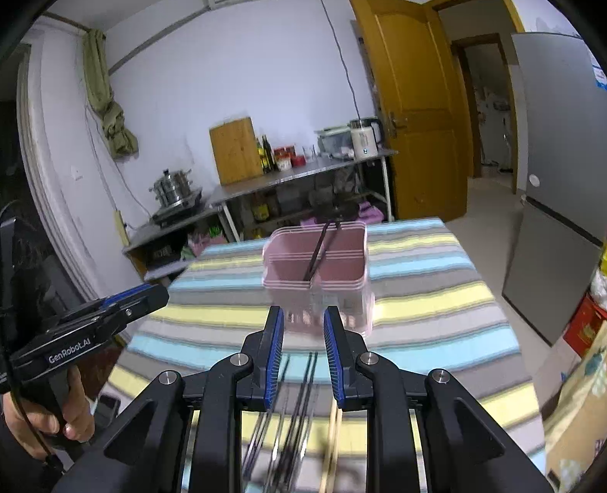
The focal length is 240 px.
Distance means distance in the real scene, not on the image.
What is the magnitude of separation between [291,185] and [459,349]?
60.82 inches

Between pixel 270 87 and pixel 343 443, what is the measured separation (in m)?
1.85

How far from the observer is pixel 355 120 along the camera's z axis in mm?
1251

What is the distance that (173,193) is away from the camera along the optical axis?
1.28 metres

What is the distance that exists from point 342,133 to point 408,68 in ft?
2.39

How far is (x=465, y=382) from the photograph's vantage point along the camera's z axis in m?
0.21

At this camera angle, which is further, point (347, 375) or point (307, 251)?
point (307, 251)

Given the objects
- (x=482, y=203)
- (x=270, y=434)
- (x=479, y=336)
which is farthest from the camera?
(x=482, y=203)

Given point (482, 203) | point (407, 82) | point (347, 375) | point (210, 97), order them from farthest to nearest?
point (482, 203) > point (210, 97) > point (407, 82) > point (347, 375)

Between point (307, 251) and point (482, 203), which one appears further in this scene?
point (482, 203)

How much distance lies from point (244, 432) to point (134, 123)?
6.440 feet

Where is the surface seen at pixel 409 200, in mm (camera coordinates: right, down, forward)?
(794, -353, 1627)

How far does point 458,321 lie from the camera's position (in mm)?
287

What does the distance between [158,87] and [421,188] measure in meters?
2.13

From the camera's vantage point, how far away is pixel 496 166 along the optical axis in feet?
8.11

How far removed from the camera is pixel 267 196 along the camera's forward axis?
1.64m

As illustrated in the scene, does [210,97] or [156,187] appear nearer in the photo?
[156,187]

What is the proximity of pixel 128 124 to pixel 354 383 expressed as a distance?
2.03 metres

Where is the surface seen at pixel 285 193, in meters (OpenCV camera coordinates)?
(-0.128, -0.379, 1.650)

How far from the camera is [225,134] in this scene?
1.47 m

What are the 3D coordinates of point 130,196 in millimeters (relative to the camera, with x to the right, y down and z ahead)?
(-1279, -384, 1388)

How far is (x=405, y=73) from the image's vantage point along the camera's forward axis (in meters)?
1.19

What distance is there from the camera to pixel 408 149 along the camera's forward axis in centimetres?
144.7
